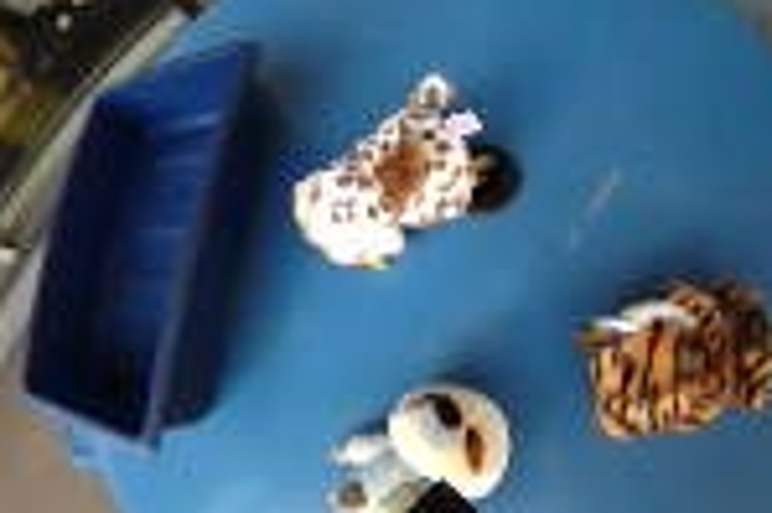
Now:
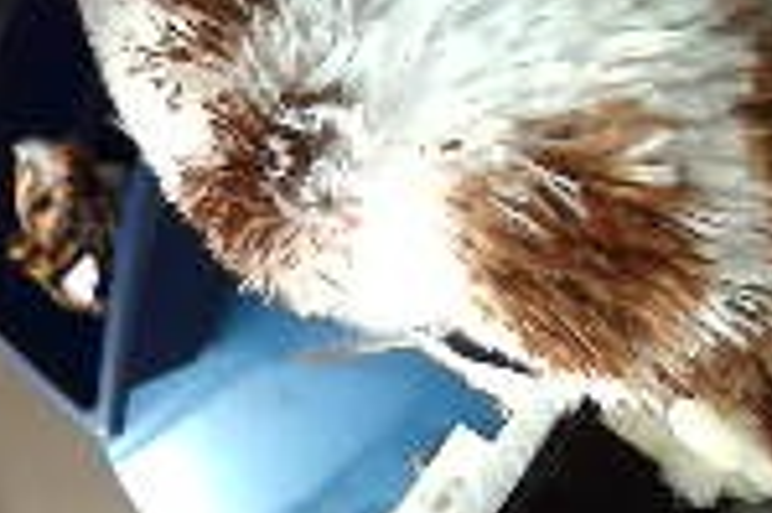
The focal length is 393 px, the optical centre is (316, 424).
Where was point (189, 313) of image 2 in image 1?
[199, 389]
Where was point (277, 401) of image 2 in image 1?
[260, 441]
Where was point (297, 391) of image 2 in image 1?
[273, 429]
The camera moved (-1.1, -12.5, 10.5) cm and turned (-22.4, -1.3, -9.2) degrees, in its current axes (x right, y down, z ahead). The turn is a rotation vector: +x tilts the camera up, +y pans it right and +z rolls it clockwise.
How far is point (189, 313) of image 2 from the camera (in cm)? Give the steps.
Match in image 1: (199, 389)
Lens distortion: small
Without the rotation = (199, 389) rotated by (22.4, 1.3, 9.2) degrees = (215, 200)
Disparity in y = 200 - 313 = -113 px
Pixels from centre = 200 - 424 = -224 px
Depth = (focal length × move down - pixels from centre × move ahead) / disparity = (393 × (-12.5) - (-224) × 10.5) / (-113) = (-4912.5 - (-2352)) / (-113) = -2560.5 / (-113) = 22.7 cm
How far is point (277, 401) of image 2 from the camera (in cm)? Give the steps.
Match in image 1: (260, 441)
Lens distortion: small
Without the rotation = (260, 441) rotated by (22.4, 1.3, 9.2) degrees = (277, 273)
Disparity in y = 273 - 401 = -128 px
Pixels from centre = 273 - 424 = -151 px
Depth = (focal length × move down - pixels from centre × move ahead) / disparity = (393 × (-12.5) - (-151) × 10.5) / (-128) = (-4912.5 - (-1585.5)) / (-128) = -3327 / (-128) = 26.0 cm
